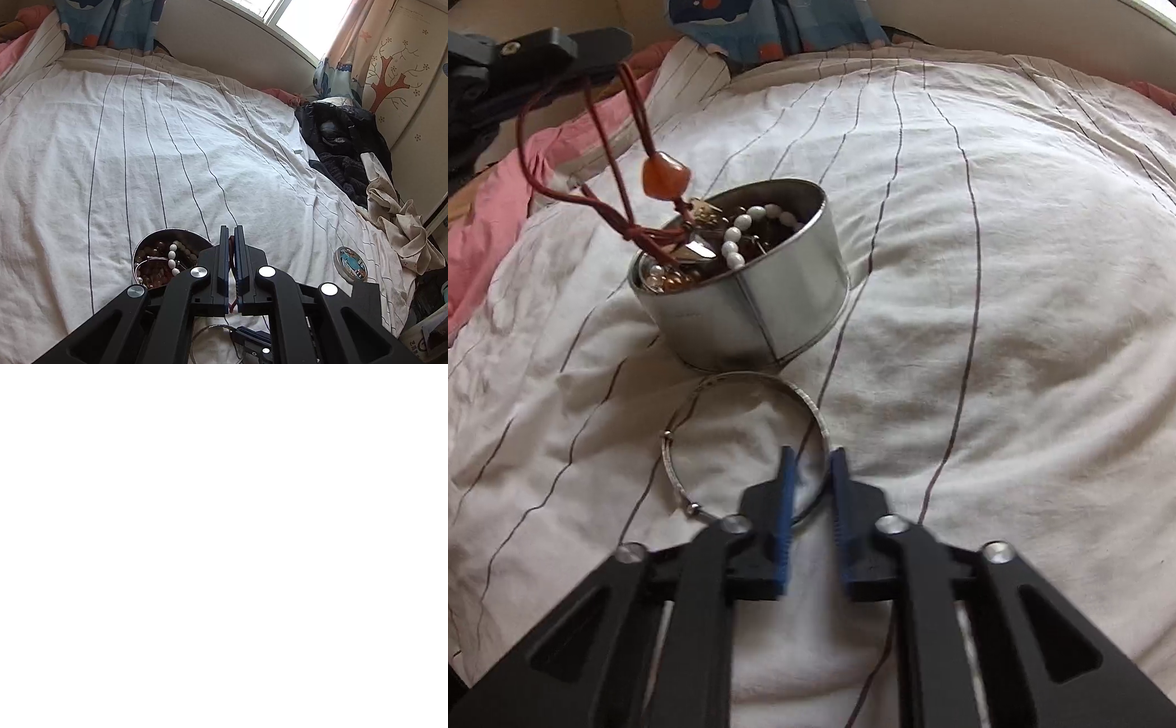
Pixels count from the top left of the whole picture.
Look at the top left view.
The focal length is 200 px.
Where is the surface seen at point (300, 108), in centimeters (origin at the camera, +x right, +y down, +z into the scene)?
(41.5, -40.3, 99.9)

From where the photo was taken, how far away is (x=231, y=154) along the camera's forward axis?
1.653 feet

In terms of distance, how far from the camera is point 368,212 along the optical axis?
55.7 cm

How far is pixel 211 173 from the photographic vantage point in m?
0.387

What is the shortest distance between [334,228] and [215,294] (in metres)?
0.457

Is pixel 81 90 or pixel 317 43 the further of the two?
pixel 317 43

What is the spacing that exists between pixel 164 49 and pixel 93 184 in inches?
33.62

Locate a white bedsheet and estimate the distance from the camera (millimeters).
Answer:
(130, 151), 335 millimeters

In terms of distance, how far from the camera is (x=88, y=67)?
1.580 feet

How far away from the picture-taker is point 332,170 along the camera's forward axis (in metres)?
0.682

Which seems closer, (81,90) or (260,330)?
(260,330)

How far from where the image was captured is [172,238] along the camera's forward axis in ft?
0.717

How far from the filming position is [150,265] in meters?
0.187

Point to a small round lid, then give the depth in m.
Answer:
(351, 261), 0.344 m

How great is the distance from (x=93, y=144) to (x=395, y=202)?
2.884 feet

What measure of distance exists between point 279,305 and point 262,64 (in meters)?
1.229

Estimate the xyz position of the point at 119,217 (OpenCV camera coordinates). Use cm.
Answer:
(-13.8, 4.7, 23.9)

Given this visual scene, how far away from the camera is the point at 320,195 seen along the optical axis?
558 mm

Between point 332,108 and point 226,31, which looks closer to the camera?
point 332,108
